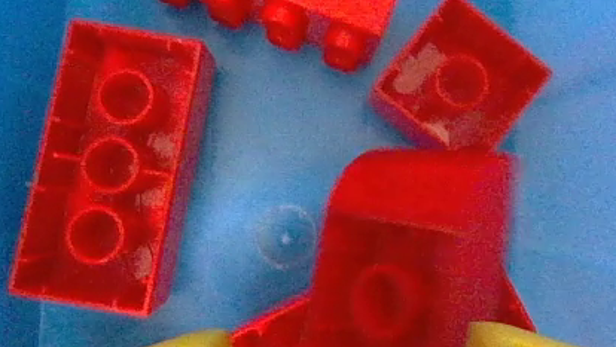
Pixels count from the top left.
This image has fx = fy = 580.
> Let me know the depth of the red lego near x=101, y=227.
13.7cm
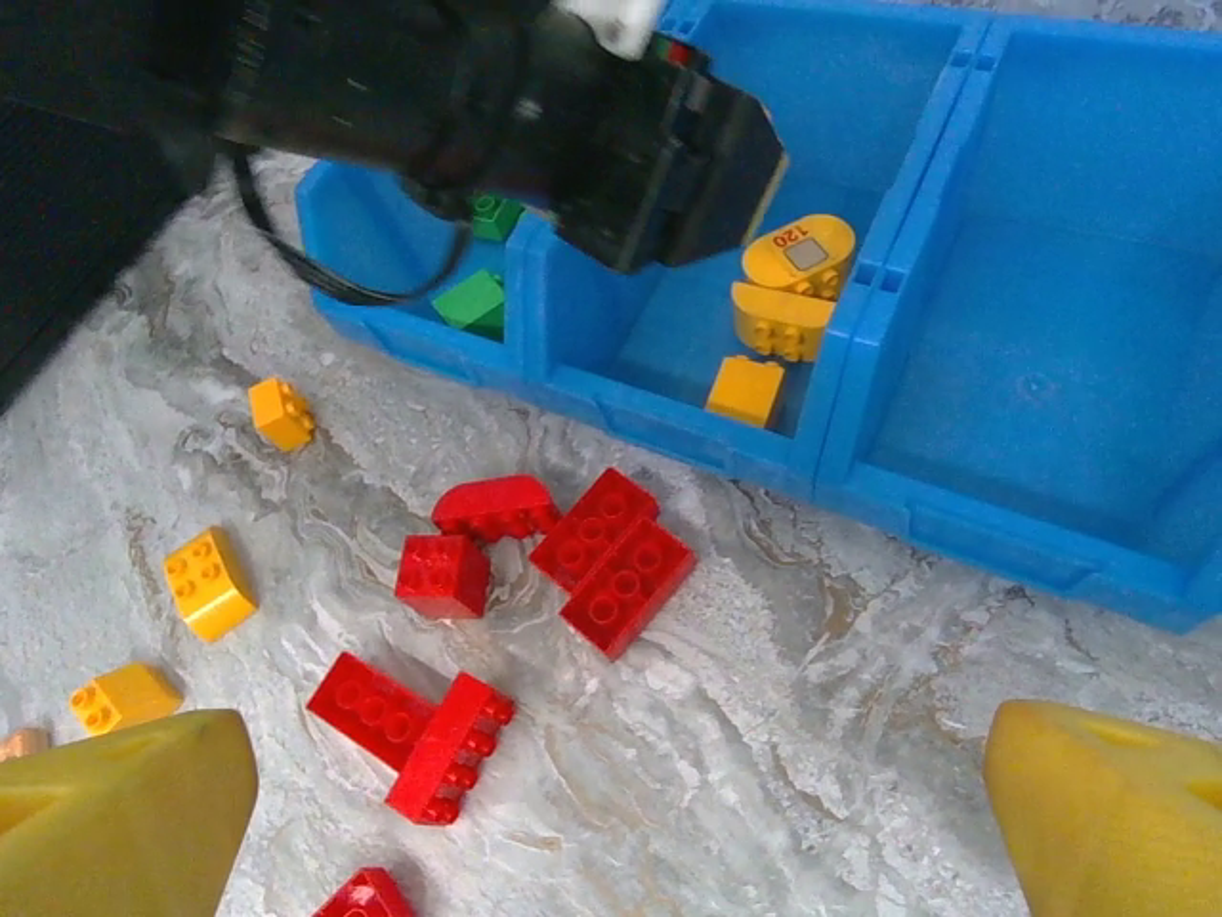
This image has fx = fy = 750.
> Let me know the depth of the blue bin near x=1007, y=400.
37.9cm
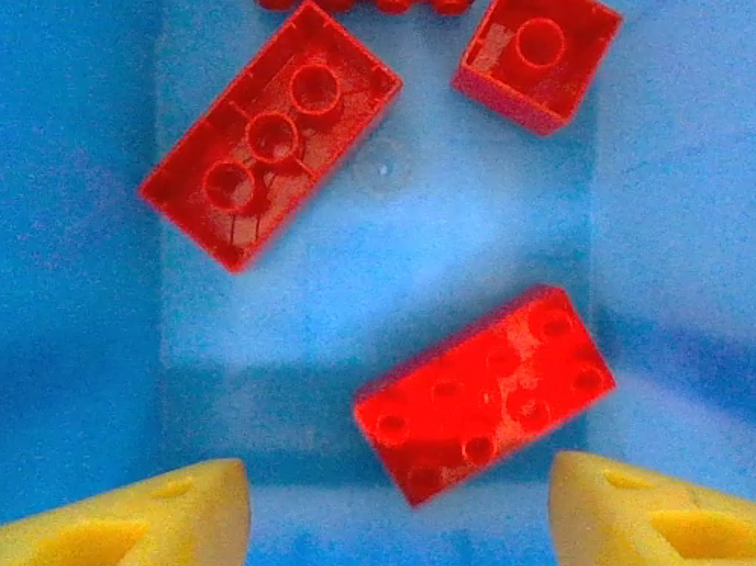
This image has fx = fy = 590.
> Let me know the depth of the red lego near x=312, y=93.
15.9cm
